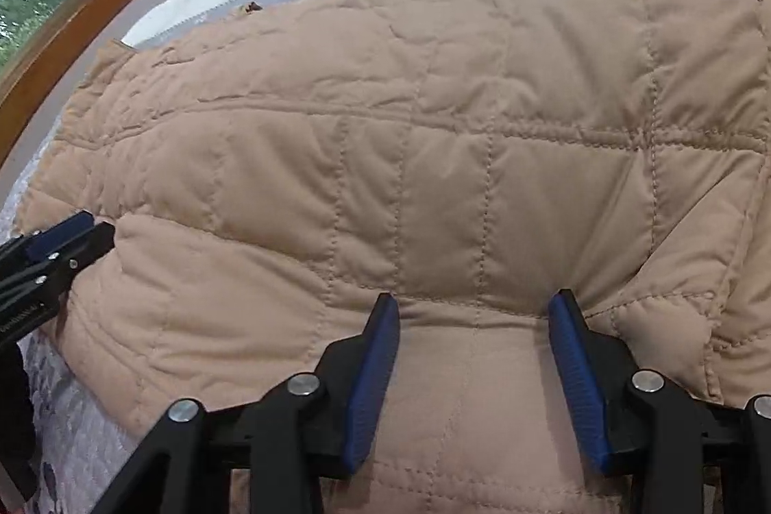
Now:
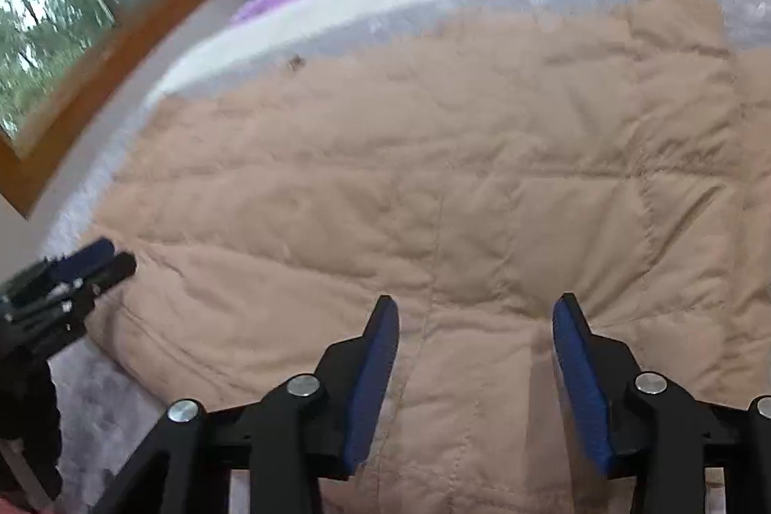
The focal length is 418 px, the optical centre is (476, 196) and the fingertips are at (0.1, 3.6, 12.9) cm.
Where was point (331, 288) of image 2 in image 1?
[276, 270]
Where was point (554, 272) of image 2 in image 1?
[545, 262]
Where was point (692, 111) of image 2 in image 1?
[716, 64]
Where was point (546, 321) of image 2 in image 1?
[535, 316]
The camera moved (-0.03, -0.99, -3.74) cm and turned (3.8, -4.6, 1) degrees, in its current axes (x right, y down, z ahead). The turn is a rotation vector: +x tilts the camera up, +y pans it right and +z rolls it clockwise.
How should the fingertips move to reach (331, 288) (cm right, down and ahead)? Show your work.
Same point in image 1: (276, 270)
Lens distortion: too large to triangulate
Estimated depth ≈ 16.0 cm
Right of the camera ≈ -5.9 cm
Down from the camera ≈ 3.8 cm
Offset = (right, down, depth) - fingertips = (-5.9, 3.8, 16.0) - (0.1, 3.6, 12.9) = (-6.0, 0.2, 3.1) cm
Between the fingers? no
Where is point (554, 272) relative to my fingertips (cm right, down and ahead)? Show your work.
Same point in image 1: (545, 262)
Lens distortion: small
With the camera's turn undone = (545, 262) rotated by (-3.8, 4.6, -1) degrees = (583, 291)
Disparity in x = 583 - 554 = 29 px
Pixels from centre = 583 - 476 = 107 px
Depth = (focal length × move right - pixels from centre × move ahead) / disparity = (418 × (-0.03) - 107 × (-3.74)) / 29 = (-12.54 - (-400.18)) / 29 = 387.64 / 29 = 13.4 cm
Right of the camera = (x - centre x) × depth / focal length = (554 - 476) × 13.4 / 418 = 2.5 cm
Down from the camera = (y - centre y) × depth / focal length = (272 - 196) × 13.4 / 418 = 2.4 cm
Offset = (right, down, depth) - fingertips = (2.5, 2.4, 13.4) - (0.1, 3.6, 12.9) = (2.4, -1.2, 0.5) cm
Between the fingers? maybe
